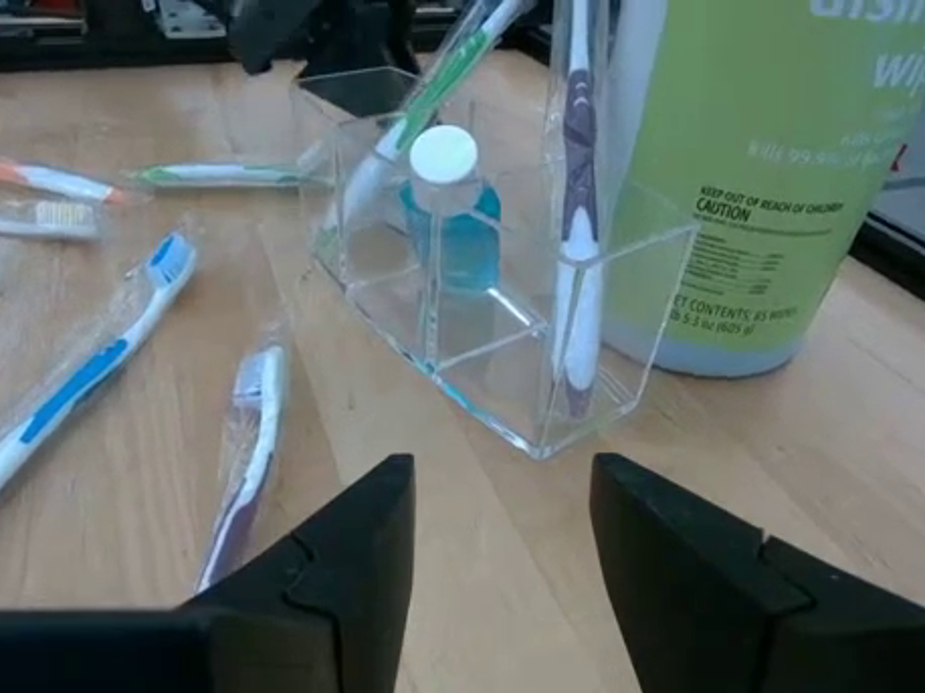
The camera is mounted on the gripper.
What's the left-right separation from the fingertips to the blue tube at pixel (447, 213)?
0.008 m left.

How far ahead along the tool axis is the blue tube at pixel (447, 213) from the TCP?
0.131 m.

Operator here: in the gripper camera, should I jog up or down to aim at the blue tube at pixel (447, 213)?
Up.

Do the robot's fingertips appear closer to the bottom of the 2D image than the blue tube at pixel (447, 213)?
Yes.

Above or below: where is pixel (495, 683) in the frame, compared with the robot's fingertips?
Below.

